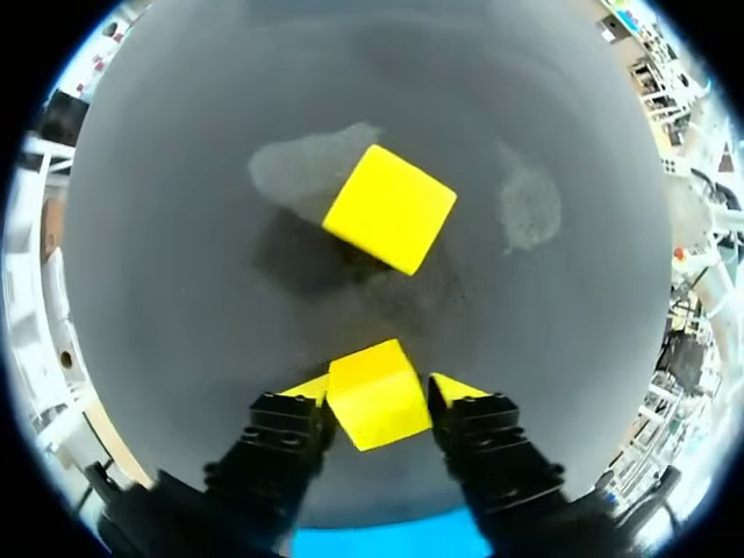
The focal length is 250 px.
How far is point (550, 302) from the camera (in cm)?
11.7
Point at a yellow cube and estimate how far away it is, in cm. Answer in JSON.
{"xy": [391, 209], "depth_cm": 6.4}
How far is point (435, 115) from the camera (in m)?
0.095
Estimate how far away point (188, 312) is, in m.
0.092
